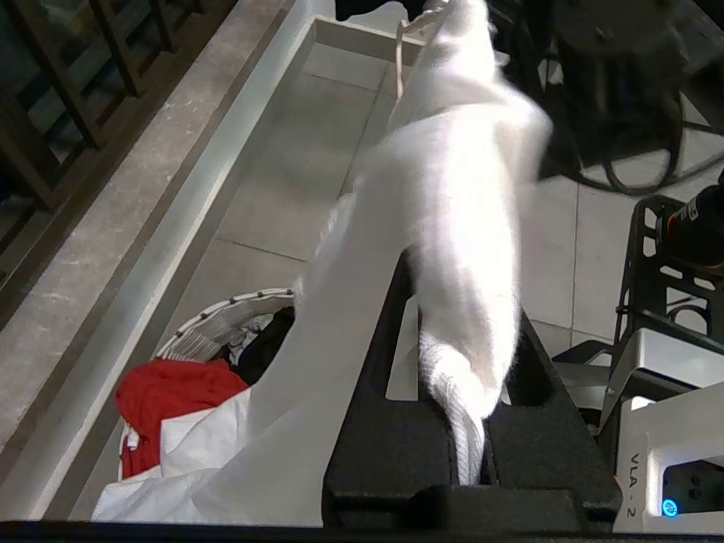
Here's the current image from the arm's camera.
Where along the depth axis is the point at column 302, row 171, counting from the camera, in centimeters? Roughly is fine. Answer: Around 124 centimeters.
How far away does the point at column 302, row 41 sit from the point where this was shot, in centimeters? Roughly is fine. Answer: 139 centimeters from the camera.
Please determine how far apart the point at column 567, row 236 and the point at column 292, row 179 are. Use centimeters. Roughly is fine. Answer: roughly 70 centimeters
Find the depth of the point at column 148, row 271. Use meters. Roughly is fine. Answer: I'd say 0.93 meters.
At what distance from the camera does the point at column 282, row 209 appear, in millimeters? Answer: Around 1182 millimeters.
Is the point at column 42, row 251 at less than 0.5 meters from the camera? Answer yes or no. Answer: no
